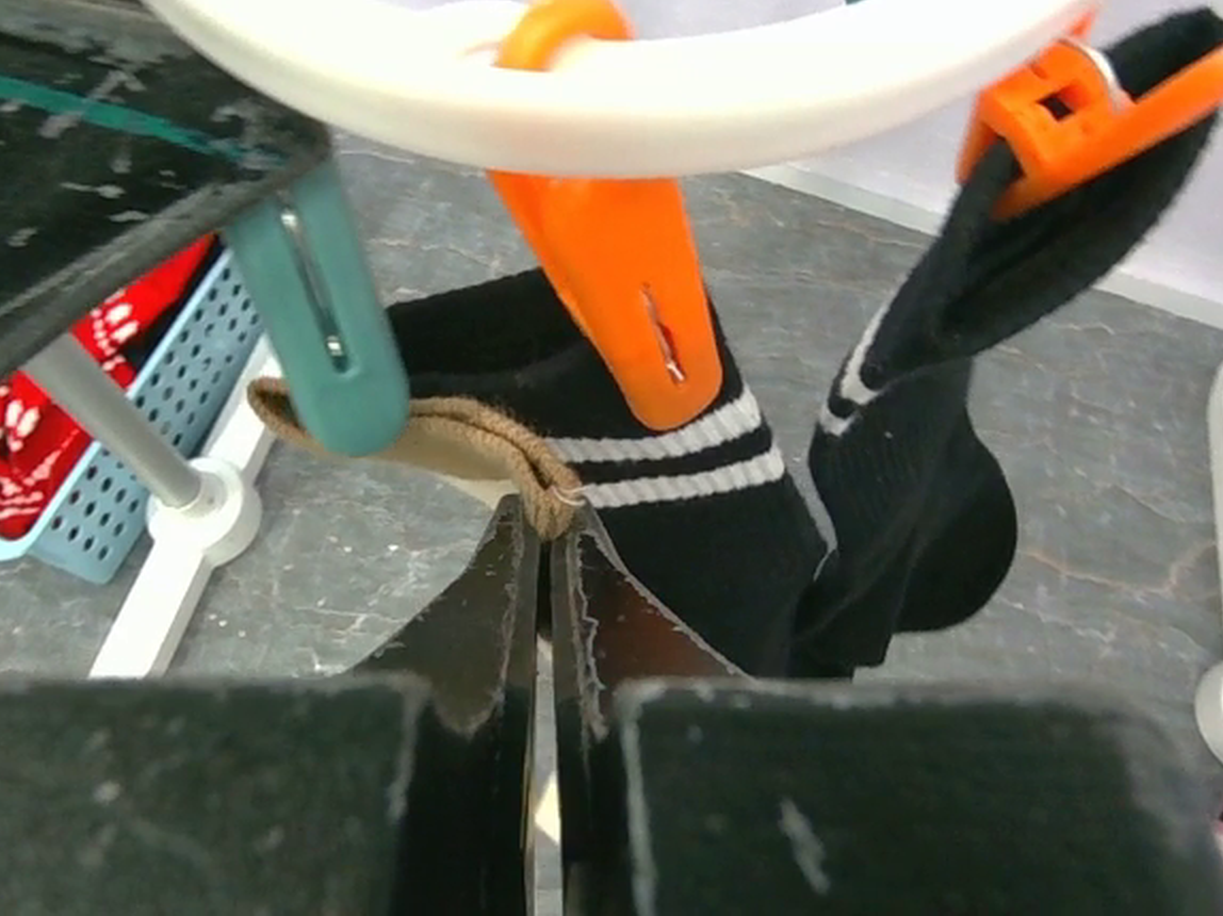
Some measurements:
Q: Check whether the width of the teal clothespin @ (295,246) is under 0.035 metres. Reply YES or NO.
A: YES
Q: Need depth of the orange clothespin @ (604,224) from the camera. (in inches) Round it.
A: 4
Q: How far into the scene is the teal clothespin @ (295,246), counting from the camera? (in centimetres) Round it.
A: 11
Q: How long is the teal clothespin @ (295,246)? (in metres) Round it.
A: 0.03
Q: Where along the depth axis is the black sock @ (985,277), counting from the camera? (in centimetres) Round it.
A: 12
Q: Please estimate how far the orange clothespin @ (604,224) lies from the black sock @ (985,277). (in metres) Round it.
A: 0.06
